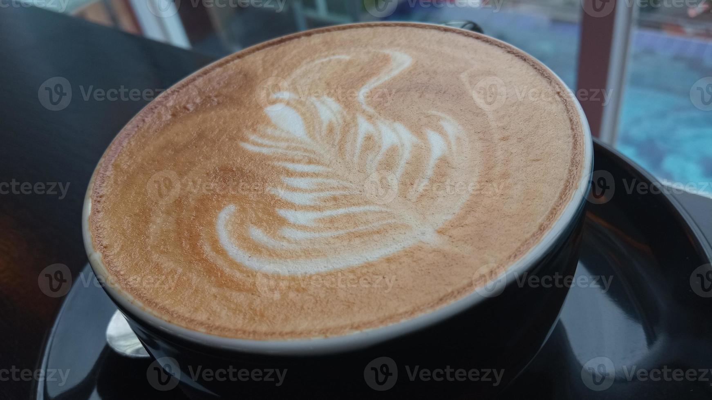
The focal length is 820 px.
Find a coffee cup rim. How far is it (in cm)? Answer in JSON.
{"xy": [359, 334], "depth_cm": 14.3}
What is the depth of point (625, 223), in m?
0.20
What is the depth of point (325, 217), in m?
0.17
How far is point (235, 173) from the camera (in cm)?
18.9
